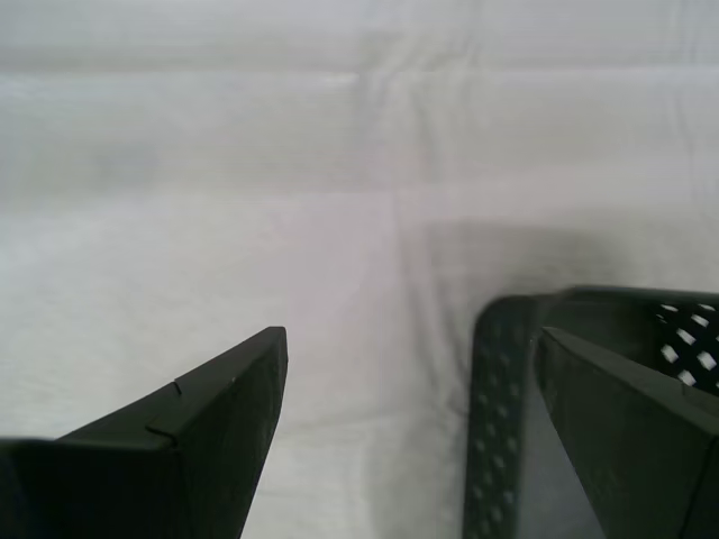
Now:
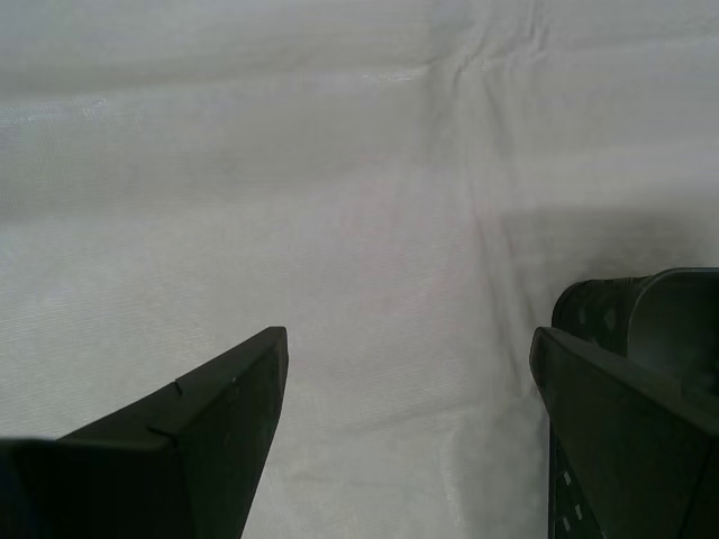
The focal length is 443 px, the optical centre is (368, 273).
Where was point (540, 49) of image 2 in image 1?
[471, 68]
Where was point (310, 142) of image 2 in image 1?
[231, 140]
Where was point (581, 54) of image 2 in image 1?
[510, 75]
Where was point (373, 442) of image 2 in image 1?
[280, 451]
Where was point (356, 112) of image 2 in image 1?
[281, 114]
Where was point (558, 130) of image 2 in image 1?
[485, 147]
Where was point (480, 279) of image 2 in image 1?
[399, 288]
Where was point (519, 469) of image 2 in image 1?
[431, 482]
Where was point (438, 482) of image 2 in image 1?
[347, 493]
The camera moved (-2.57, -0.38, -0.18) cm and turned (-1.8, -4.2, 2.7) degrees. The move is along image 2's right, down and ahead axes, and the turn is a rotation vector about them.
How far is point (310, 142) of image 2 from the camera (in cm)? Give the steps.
Same point in image 1: (231, 140)
Lens distortion: small
Corrected for the turn = (231, 140) rotated by (1.8, 4.2, -2.7) degrees = (258, 133)
Disparity in x = 258 - 310 = -52 px
Pixels from centre = 258 - 368 = -110 px
Depth = (focal length * move right - pixels from centre * move ahead) / disparity = (443 * (-2.57) - (-110) * (-0.18)) / (-52) = (-1138.51 - 19.8) / (-52) = -1158.31 / (-52) = 22.3 cm
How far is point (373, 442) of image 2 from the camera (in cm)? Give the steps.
Same point in image 1: (280, 451)
Lens distortion: small
Corrected for the turn = (280, 451) rotated by (1.8, 4.2, -2.7) degrees = (322, 436)
Disparity in x = 322 - 373 = -51 px
Pixels from centre = 322 - 368 = -46 px
Depth = (focal length * move right - pixels from centre * move ahead) / disparity = (443 * (-2.57) - (-46) * (-0.18)) / (-51) = (-1138.51 - 8.28) / (-51) = -1146.79 / (-51) = 22.5 cm
